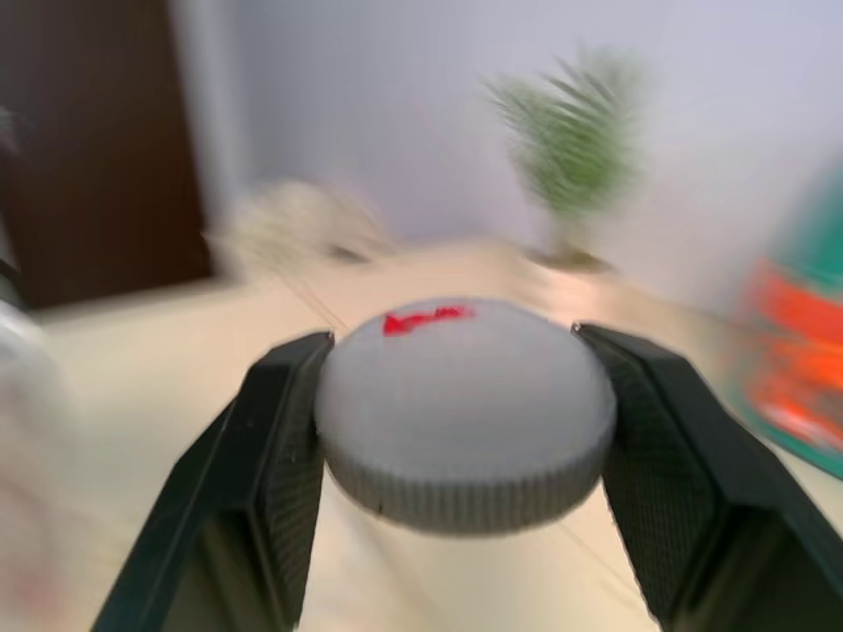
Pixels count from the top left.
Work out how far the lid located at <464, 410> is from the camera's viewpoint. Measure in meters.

Around 0.076 meters

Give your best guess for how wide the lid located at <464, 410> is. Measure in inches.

Around 1.8 inches

